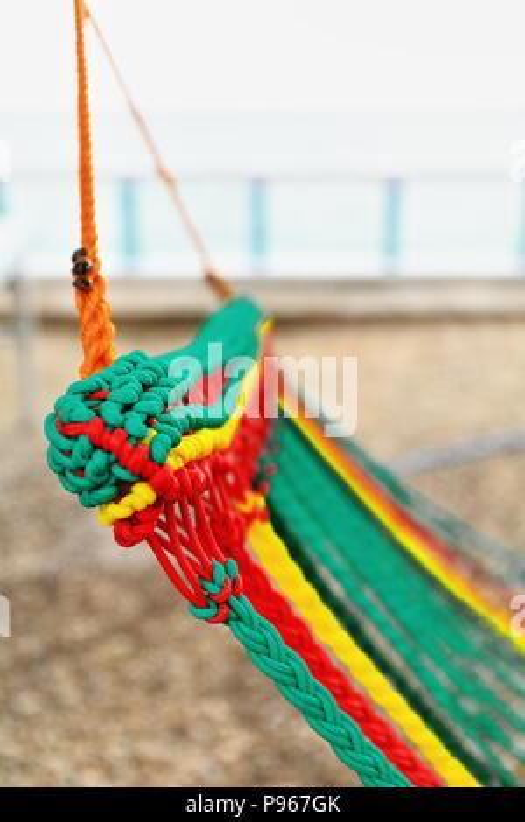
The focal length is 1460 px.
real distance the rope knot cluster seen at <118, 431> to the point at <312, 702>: 29.7 cm.
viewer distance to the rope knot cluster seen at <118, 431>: 106.1 cm.
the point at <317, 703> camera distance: 119.7 cm.
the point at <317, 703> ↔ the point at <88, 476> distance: 29.5 cm.
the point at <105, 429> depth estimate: 106.0 cm.
